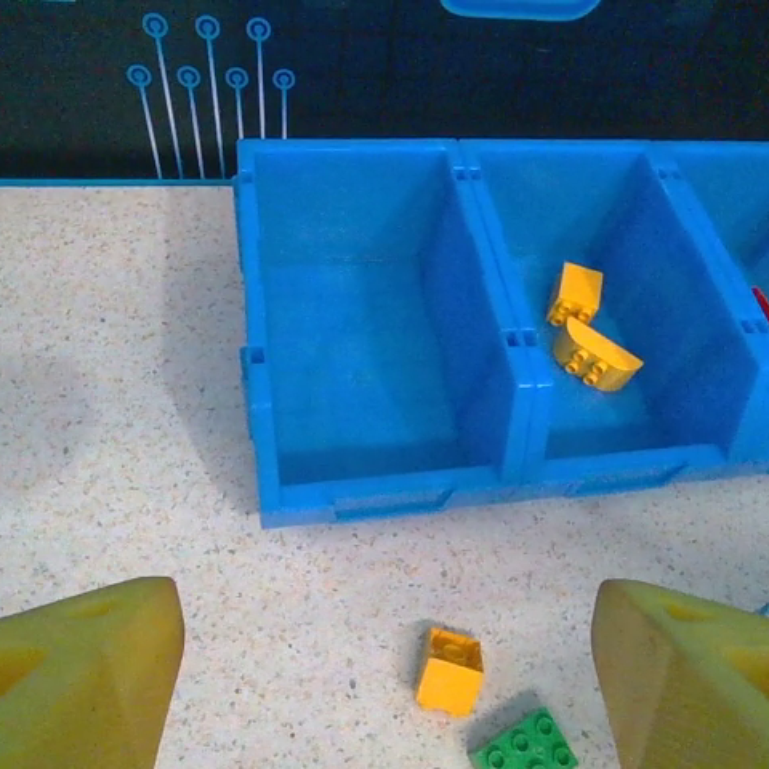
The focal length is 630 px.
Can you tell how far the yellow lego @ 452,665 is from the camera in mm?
336 mm

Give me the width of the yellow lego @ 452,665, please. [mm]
32 mm

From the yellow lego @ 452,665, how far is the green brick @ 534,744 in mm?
60 mm

